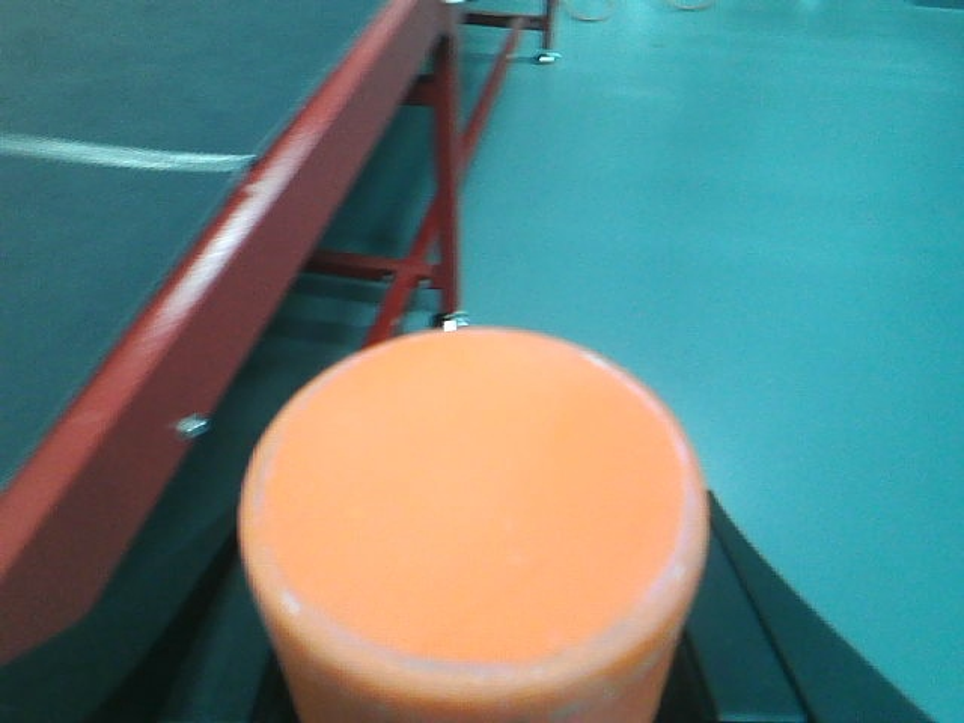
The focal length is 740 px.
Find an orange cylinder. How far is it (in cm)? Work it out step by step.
Position in the image: (475, 514)
Endpoints: (238, 524), (707, 524)
Size in the image = 707 - 238 = 469 px
Actual size ~ 5.1 cm
Distance = focal length * actual size / size in the image = 740 * 5.1 / 469 = 8.0 cm
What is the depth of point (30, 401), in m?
0.44
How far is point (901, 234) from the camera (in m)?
1.98
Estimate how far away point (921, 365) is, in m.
1.66
